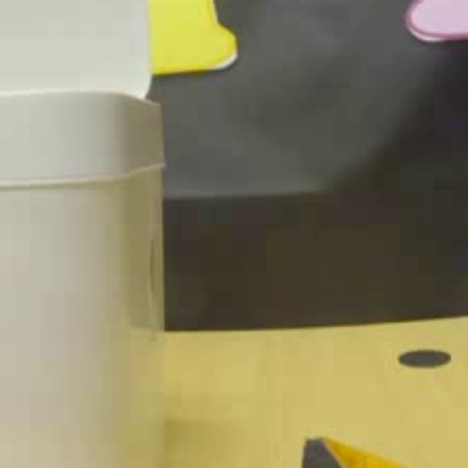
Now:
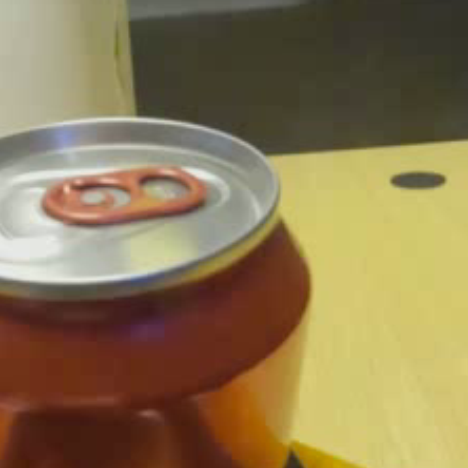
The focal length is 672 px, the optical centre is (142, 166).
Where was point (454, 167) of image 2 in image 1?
[459, 344]
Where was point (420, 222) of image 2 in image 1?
[421, 398]
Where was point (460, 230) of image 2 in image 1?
[457, 406]
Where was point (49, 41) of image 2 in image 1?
[93, 274]
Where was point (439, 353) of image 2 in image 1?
out of view
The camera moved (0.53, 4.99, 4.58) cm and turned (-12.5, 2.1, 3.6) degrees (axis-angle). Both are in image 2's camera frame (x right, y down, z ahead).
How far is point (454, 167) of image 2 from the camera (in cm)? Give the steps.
Match in image 1: (459, 344)
Lens distortion: too large to triangulate
Depth by eye ~ 63.8 cm
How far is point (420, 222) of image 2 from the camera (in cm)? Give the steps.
Match in image 1: (421, 398)
Lens distortion: too large to triangulate
Depth by eye ~ 51.3 cm
